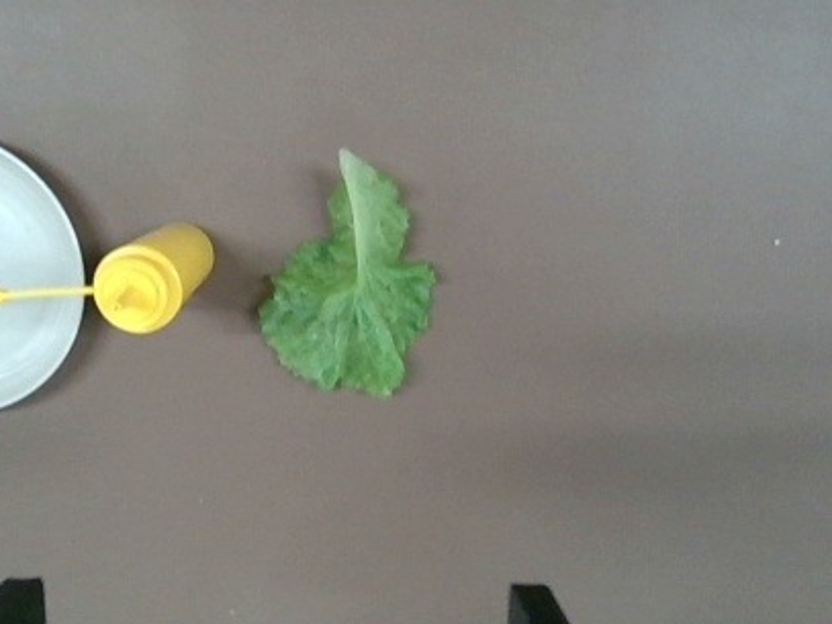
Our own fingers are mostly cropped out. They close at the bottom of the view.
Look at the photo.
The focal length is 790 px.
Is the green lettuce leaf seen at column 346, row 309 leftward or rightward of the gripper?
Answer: right
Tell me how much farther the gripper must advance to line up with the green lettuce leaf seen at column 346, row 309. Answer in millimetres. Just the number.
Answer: 389
